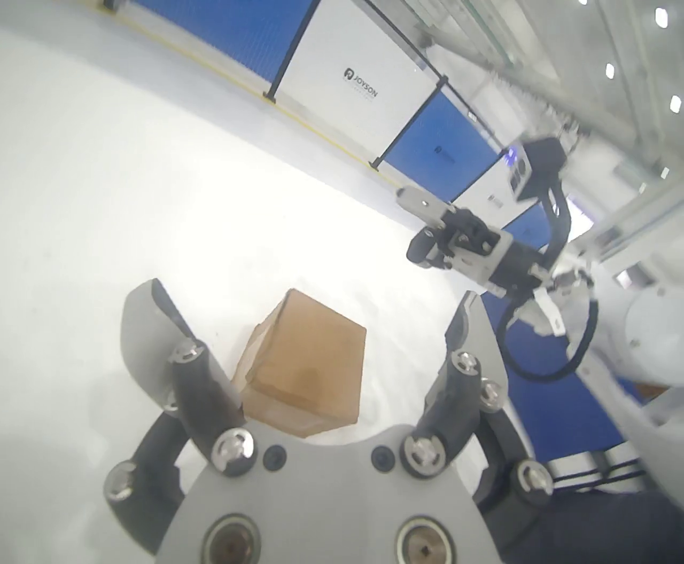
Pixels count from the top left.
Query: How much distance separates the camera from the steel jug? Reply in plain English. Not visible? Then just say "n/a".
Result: n/a
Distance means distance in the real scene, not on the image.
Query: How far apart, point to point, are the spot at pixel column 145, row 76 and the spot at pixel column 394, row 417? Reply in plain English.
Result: Going straight from the spot at pixel column 145, row 76 to the spot at pixel column 394, row 417 covers 2.379 meters.
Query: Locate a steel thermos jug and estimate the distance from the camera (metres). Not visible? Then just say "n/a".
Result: n/a
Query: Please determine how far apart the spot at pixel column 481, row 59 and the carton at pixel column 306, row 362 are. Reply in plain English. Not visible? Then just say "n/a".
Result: In the real scene, the spot at pixel column 481, row 59 and the carton at pixel column 306, row 362 are separated by 6.755 meters, point to point.
